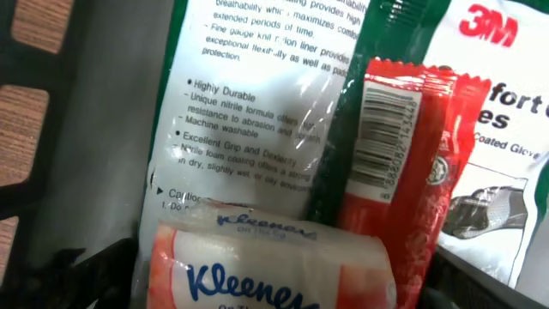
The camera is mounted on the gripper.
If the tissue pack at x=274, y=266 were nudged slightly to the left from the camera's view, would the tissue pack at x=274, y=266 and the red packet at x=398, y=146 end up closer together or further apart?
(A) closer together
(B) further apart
(B)
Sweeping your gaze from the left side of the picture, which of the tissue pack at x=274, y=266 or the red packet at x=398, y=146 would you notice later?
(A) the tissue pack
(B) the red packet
(B)
